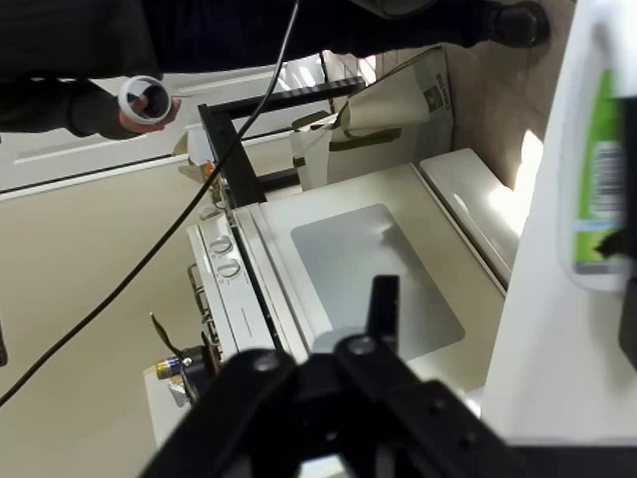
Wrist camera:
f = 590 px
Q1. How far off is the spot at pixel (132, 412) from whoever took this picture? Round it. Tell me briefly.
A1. The spot at pixel (132, 412) lies at roughly 2.3 meters from the camera.

